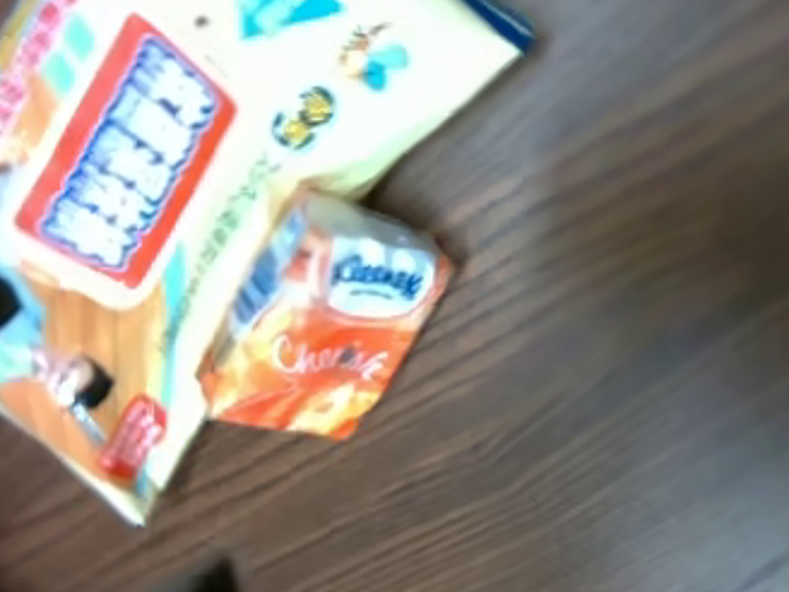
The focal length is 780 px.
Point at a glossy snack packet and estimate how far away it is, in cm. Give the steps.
Position in the image: (347, 280)
Endpoints: (243, 286), (396, 367)
Apparent span = √((396 - 243)² + (367 - 286)²) = 173 px
True span ≈ 5.2 cm
Distance from the camera = focal length × true span / apparent span = 780 × 5.2 / 173 = 23.4 cm
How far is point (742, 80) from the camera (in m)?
0.231
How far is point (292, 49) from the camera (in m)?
0.228
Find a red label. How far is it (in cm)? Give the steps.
Position in the image: (119, 181)
Endpoints: (73, 120), (194, 189)
Apparent span = √((194 - 73)² + (189 - 120)²) = 139 px
True span ≈ 4.5 cm
Distance from the camera = focal length × true span / apparent span = 780 × 4.5 / 139 = 25.3 cm
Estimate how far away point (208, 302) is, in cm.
24.5
